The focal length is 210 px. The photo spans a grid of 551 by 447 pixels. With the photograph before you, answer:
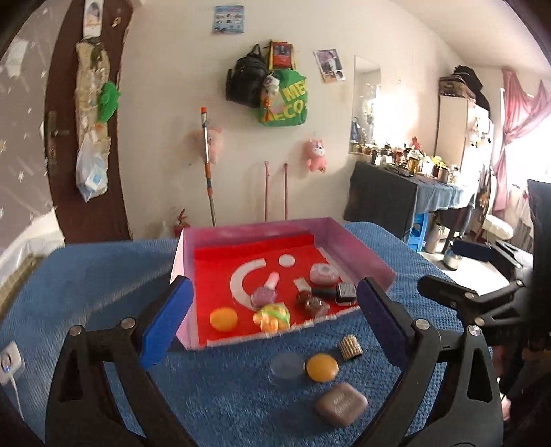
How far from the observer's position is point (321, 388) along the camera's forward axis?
0.182 meters

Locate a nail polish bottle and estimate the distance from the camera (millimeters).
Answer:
(264,292), 307 millimeters

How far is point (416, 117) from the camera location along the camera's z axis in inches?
65.26

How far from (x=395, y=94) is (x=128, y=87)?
219.7 centimetres

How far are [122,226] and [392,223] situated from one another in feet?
6.215

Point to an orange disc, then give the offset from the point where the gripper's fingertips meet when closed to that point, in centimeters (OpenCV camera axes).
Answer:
[224,319], offset (-6.5, 9.8, 12.3)

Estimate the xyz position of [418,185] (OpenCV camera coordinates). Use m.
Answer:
(0.891, -0.211, 1.078)

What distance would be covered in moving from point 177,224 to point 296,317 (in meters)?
1.307

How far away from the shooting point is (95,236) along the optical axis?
0.838 m

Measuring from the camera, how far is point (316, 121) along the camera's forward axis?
1.432 m

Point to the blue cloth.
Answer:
(85, 282)

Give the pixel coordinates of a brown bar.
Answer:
(341,403)

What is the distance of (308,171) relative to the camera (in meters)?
1.575

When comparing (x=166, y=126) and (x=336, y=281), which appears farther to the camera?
(x=166, y=126)

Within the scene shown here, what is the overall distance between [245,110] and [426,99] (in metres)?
1.995

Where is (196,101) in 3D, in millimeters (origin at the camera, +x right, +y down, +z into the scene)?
(-500, -763, 1158)

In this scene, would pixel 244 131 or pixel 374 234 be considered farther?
pixel 244 131

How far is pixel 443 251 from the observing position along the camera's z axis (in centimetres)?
168.0

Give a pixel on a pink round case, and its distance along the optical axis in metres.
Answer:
[323, 273], 0.345 metres

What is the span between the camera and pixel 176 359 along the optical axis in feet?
0.664

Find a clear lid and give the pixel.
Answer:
(288, 366)

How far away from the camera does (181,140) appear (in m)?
1.240
